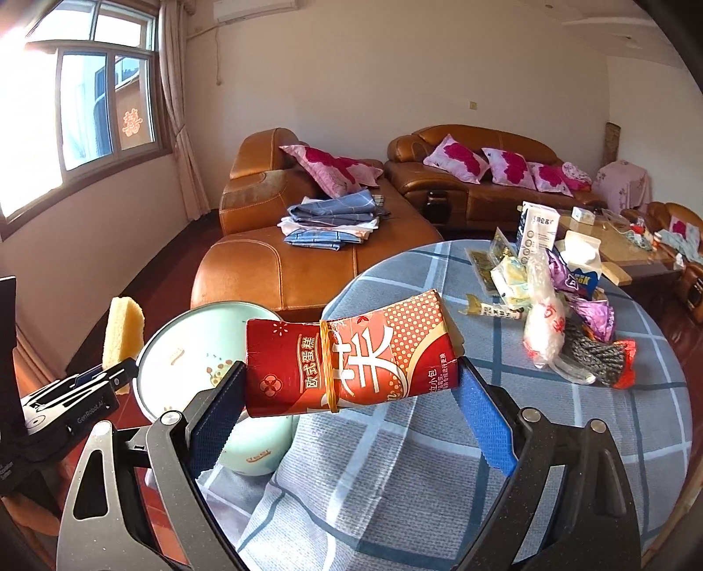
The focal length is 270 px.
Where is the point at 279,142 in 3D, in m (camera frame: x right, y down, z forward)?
(-0.406, -0.874, 1.420)

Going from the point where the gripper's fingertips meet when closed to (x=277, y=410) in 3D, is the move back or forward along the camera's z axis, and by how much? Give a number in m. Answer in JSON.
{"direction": "back", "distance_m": 0.027}

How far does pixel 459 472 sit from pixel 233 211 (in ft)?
4.202

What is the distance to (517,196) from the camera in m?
1.714

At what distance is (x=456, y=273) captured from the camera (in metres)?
0.397

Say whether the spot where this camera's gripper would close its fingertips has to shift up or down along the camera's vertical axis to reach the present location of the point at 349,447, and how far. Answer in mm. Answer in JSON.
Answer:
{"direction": "down", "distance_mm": 90}

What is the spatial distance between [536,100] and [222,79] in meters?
3.390

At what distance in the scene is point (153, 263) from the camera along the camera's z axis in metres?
1.724

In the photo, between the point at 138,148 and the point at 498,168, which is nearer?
the point at 138,148

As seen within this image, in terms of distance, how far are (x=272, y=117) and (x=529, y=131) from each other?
2.803 m

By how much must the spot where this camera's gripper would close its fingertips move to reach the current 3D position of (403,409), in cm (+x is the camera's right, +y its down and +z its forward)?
(4.9, 7.1, 9.3)

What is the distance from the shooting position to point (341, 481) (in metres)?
0.166

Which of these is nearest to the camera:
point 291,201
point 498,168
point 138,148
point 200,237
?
point 291,201

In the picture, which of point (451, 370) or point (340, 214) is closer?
point (451, 370)

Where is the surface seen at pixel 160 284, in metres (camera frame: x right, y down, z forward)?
(-1.340, -0.027, 1.610)

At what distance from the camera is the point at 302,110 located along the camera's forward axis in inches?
84.26

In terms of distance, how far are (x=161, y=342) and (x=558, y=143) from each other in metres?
3.895

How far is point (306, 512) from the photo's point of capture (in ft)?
0.584

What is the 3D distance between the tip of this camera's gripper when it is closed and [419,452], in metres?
0.124

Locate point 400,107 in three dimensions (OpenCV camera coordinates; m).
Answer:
(0.516, -1.756, 2.176)

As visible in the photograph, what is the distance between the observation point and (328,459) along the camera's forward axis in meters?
0.183

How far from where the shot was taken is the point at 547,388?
0.219 meters

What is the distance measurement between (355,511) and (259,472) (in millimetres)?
285

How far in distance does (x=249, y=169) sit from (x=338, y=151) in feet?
4.521

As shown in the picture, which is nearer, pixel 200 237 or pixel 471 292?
pixel 471 292

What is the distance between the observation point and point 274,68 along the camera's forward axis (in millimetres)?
1858

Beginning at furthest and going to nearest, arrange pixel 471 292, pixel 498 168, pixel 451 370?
1. pixel 498 168
2. pixel 471 292
3. pixel 451 370
